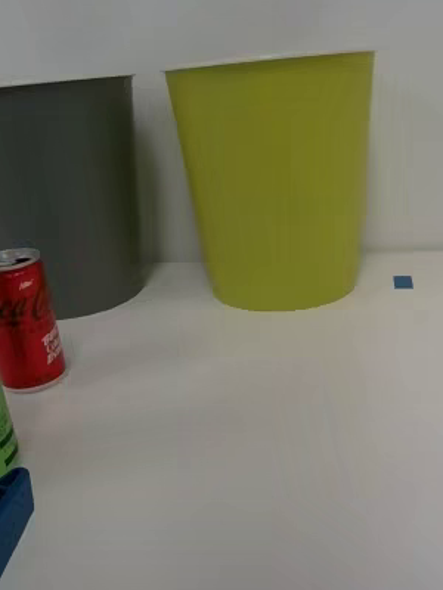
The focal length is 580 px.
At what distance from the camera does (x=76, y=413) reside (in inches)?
16.91

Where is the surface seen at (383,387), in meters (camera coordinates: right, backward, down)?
(0.119, -0.419, 0.068)

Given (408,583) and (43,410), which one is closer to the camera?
(408,583)

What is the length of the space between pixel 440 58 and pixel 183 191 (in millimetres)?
323

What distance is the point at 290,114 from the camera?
487 mm

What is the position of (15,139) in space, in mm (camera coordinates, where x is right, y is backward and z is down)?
(-182, -522, -138)

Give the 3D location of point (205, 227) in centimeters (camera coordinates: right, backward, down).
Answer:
(-1.5, -57.9, -6.6)

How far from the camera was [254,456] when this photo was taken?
360mm

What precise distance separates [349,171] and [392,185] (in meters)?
0.161

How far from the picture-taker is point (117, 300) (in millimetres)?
628

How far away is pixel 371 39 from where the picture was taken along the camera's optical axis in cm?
61.7

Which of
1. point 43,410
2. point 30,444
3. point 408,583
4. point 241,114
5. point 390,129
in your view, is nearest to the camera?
point 408,583

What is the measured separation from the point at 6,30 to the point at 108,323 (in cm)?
36.2

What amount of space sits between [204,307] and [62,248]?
0.152 m

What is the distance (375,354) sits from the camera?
467 mm

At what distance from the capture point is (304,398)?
1.365 ft

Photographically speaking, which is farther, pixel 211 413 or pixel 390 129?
pixel 390 129

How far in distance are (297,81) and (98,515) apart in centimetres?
36.0

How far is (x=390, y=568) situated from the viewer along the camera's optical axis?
0.881ft

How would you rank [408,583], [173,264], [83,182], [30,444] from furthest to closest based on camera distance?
1. [173,264]
2. [83,182]
3. [30,444]
4. [408,583]

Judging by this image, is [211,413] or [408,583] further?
[211,413]

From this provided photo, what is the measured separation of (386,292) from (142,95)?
1.171 ft

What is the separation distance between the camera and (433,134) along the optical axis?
0.647 m
